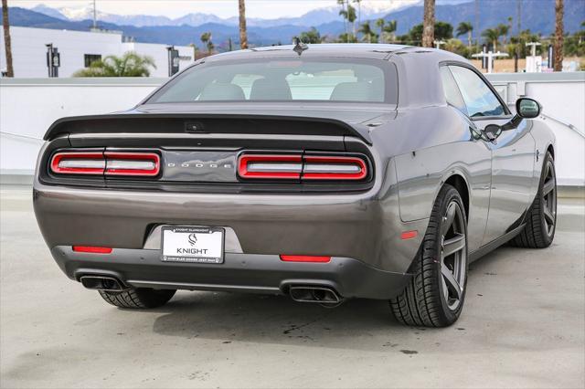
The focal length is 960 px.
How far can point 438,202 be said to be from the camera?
15.8ft

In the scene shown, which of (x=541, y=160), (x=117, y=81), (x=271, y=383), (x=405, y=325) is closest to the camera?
(x=271, y=383)

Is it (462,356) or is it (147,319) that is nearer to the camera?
(462,356)

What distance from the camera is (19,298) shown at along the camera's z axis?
6.04 m

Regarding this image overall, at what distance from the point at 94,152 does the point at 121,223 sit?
375mm

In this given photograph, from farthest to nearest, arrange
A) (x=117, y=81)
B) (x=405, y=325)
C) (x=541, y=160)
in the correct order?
(x=117, y=81)
(x=541, y=160)
(x=405, y=325)

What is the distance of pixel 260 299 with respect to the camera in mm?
5812

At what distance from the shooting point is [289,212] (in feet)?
13.6

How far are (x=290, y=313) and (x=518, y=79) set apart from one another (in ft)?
27.1

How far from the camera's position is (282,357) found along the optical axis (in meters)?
4.53

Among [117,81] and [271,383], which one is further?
[117,81]

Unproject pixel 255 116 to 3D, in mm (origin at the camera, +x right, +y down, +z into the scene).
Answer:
(-162, -343, 4223)

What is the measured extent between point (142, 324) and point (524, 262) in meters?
3.08

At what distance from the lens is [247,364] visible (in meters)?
4.41

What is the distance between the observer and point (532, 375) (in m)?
4.19

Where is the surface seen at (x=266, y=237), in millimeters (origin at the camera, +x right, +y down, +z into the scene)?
(-114, 190, 4215)

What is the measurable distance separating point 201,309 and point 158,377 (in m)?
1.35

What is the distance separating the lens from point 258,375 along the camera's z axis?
4.24 m

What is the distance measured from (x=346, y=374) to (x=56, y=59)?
47797 millimetres

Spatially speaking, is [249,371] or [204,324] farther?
[204,324]

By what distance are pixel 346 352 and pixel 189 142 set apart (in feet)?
4.13

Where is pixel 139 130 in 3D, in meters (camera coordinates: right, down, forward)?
(-0.70, -0.30, 4.43)

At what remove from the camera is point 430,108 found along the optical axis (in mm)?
5035
